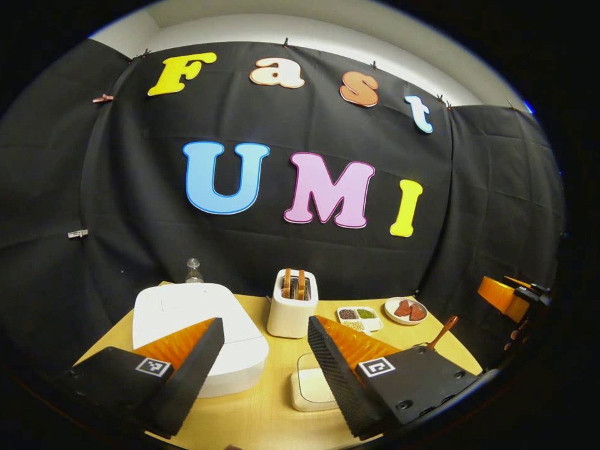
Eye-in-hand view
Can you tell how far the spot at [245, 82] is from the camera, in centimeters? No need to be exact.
62cm.
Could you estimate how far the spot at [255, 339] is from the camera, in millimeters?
286mm.
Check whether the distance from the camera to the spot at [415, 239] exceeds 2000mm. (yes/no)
No.
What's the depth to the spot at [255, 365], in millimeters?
225mm.
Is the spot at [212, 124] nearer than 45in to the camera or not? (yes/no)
Yes.
